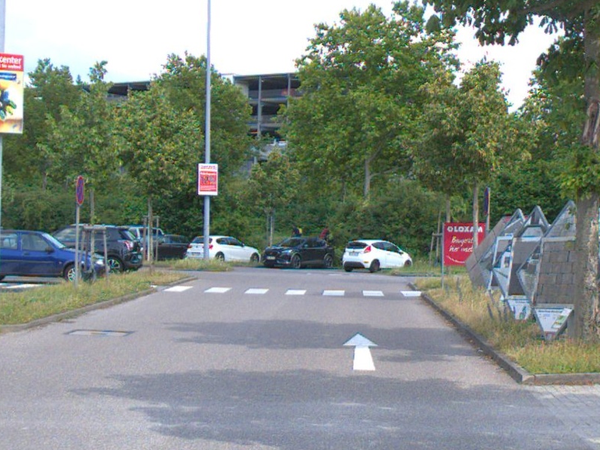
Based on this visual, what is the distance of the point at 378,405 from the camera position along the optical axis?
1074cm

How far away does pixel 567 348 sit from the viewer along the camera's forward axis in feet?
45.1

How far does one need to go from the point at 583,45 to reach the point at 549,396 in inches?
228

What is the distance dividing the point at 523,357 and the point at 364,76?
206 ft

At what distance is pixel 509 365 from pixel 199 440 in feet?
19.2

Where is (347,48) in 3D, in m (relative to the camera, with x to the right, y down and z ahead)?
(2.99, -10.43, 75.49)

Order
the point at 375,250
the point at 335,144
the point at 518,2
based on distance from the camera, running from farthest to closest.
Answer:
the point at 335,144, the point at 375,250, the point at 518,2

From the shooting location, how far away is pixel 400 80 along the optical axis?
73.6m

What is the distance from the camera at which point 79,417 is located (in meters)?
9.96

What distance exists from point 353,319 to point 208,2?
30.8 metres

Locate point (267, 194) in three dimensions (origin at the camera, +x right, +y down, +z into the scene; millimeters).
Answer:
(-1638, -1480, 62432)

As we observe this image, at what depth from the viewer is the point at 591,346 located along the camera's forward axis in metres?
13.8

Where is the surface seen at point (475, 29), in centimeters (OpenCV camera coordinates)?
(207, -220, 1429)

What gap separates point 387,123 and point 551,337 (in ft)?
192

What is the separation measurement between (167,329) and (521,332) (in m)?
5.51

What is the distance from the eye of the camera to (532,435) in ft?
30.0

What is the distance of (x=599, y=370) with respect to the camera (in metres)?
12.6

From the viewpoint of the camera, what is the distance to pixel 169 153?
116 feet

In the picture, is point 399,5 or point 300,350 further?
point 399,5

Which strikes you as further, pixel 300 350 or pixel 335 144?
pixel 335 144

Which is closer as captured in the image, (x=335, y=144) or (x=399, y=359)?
(x=399, y=359)

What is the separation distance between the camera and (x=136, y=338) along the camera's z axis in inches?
674

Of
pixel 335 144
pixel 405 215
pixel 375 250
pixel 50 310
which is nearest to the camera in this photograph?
pixel 50 310
